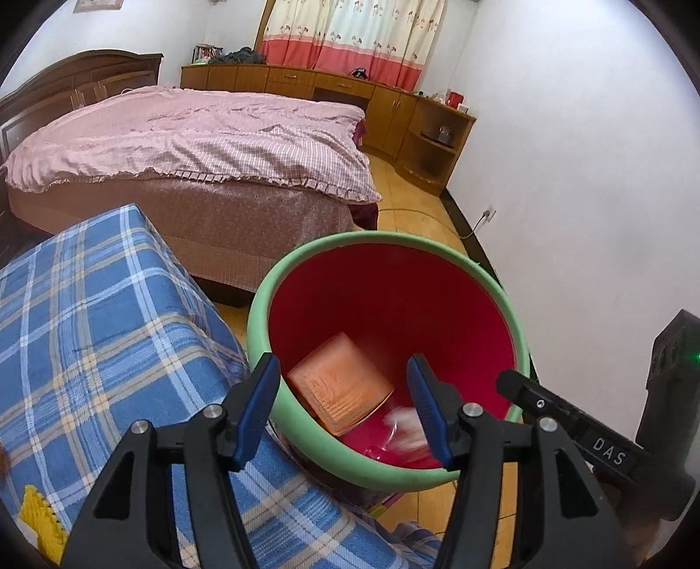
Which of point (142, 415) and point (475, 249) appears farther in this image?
point (475, 249)

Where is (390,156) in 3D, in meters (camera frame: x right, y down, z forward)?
(0.451, -1.369, 2.510)

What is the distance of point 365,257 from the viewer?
0.941 ft

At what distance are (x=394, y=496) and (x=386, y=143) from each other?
282.3cm

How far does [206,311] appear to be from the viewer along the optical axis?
27.0cm

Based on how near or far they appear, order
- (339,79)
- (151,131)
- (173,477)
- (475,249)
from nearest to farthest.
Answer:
(173,477) < (151,131) < (475,249) < (339,79)

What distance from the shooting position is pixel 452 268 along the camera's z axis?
281 millimetres

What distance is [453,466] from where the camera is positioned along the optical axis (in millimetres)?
61

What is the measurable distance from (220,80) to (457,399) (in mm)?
3407

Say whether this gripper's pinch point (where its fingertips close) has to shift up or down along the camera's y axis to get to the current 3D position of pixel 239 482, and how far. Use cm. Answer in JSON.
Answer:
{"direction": "down", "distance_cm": 7.6}

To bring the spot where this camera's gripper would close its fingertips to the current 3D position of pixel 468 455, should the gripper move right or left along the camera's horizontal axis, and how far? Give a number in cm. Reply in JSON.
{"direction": "right", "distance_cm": 3.4}

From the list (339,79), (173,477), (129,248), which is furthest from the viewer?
(339,79)

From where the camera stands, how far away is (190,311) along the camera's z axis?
0.700 ft

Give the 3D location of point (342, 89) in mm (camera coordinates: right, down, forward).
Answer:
(-45, -2058, 2221)

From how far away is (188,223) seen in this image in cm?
61.2

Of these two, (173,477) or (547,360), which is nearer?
(173,477)

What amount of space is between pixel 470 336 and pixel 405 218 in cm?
153.2

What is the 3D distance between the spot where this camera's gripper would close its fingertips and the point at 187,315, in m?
0.151

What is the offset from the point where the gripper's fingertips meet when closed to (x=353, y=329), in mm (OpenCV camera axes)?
(8, 17, 215)

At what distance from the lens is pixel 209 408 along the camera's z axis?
0.242ft

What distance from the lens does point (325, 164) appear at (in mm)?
600

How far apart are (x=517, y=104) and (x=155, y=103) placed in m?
2.360

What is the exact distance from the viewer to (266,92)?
7.254 feet

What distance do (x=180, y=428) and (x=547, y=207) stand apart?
4.469 feet

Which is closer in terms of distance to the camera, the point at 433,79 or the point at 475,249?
the point at 475,249

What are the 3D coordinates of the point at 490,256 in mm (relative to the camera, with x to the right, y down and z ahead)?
(807, -184, 1353)

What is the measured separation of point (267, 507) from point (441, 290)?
0.894 feet
